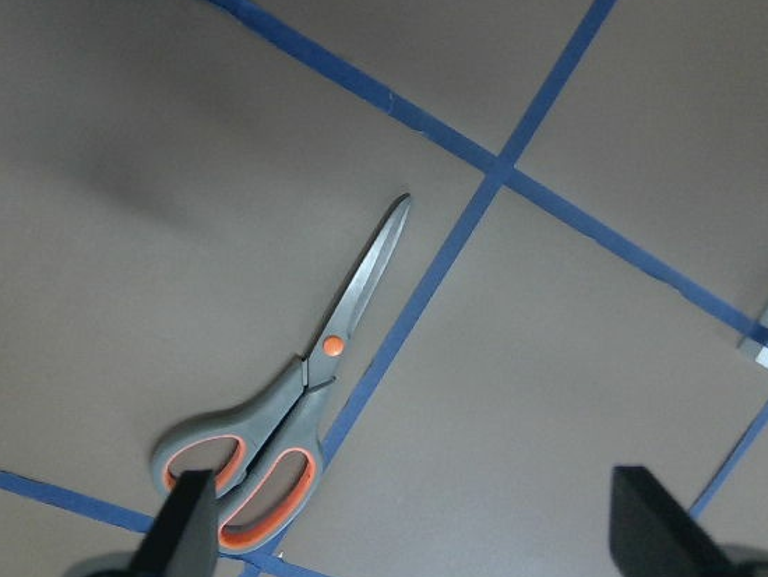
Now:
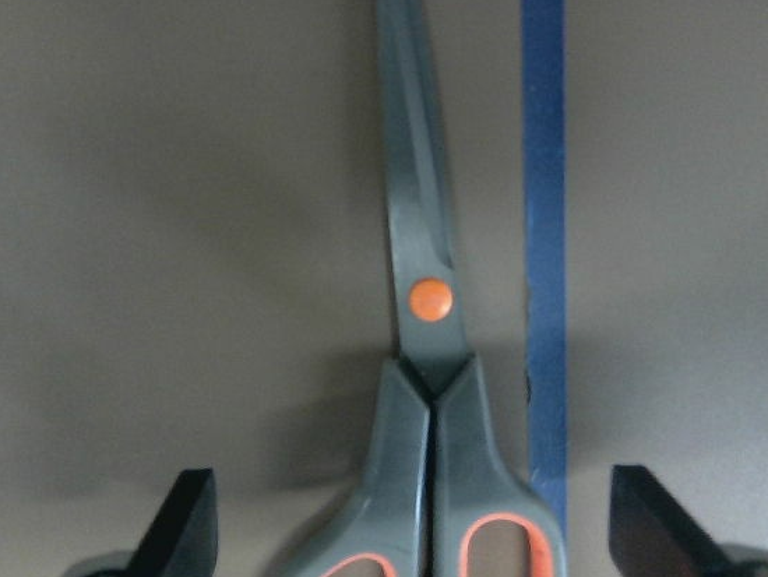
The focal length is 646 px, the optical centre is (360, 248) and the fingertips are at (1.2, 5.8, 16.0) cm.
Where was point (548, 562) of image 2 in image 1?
[309, 481]
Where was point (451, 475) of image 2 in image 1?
[294, 422]
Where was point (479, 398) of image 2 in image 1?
[326, 398]
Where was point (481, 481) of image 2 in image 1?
[304, 431]
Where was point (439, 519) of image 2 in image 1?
[277, 438]
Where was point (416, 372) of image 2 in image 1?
[307, 372]
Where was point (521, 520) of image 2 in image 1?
[309, 457]
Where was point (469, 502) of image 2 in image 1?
[294, 438]
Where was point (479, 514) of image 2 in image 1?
[295, 445]
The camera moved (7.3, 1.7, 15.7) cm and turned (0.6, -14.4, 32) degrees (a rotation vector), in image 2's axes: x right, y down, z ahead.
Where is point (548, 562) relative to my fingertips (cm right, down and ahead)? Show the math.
Match in image 1: (309, 481)
Lens distortion: small
Without the rotation = (309, 481) rotated by (-0.6, 14.4, -32) degrees = (604, 443)
Parallax in y = 443 - 562 = -119 px
Pixels from centre = 443 - 248 = 195 px
Depth = (focal length · move down - pixels from centre · move ahead) / parallax = (646 · 1.7 - 195 · 15.7) / (-119) = (1098.2 - 3061.5) / (-119) = -1963.3 / (-119) = 16.5 cm
Right of the camera = (x - centre x) · depth / focal length = (548 - 360) · 16.5 / 646 = 4.8 cm
Down from the camera = (y - centre y) · depth / focal length = (562 - 248) · 16.5 / 646 = 8.0 cm
Offset = (right, down, depth) - fingertips = (4.8, 8.0, 16.5) - (1.2, 5.8, 16.0) = (3.6, 2.2, 0.5) cm
Would closing now pinch that exact spot? no
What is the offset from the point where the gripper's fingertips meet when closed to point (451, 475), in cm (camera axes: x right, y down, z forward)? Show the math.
Match in image 1: (294, 422)
Lens distortion: small
Without the rotation = (294, 422) rotated by (-0.6, 14.4, -32) degrees = (557, 397)
Parallax in x = 557 - 451 = 106 px
Pixels from centre = 557 - 360 = 197 px
Depth = (focal length · move right - pixels from centre · move ahead) / parallax = (646 · 7.3 - 197 · 15.7) / 106 = (4715.8 - 3092.9) / 106 = 1622.9 / 106 = 15.3 cm
Right of the camera = (x - centre x) · depth / focal length = (451 - 360) · 15.3 / 646 = 2.2 cm
Down from the camera = (y - centre y) · depth / focal length = (475 - 248) · 15.3 / 646 = 5.4 cm
Offset = (right, down, depth) - fingertips = (2.2, 5.4, 15.3) - (1.2, 5.8, 16.0) = (1.0, -0.4, -0.7) cm
Would closing now pinch that exact spot? yes
